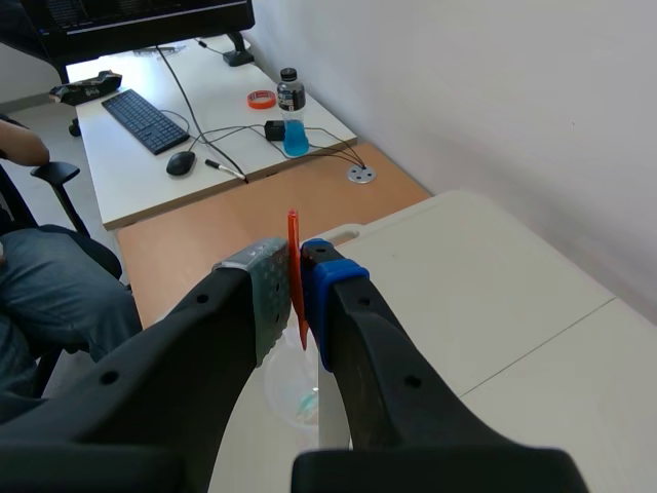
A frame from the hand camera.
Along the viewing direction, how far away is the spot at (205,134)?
118.9 centimetres
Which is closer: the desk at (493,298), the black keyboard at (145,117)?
the desk
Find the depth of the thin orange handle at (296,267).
12.6 centimetres
